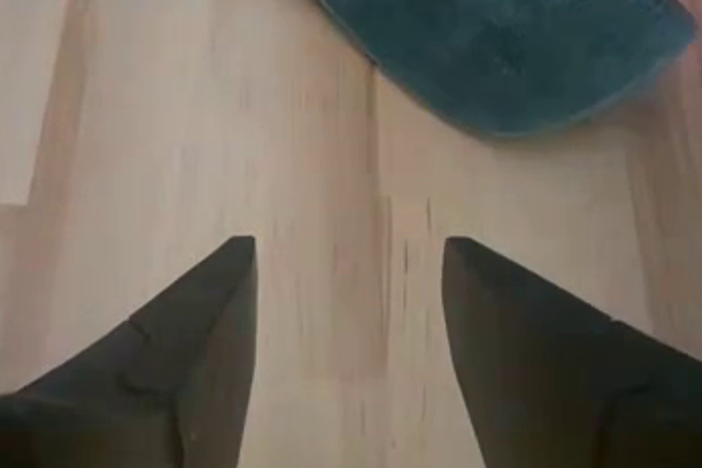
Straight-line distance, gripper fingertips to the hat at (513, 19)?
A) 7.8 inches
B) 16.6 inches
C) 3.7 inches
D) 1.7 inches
A
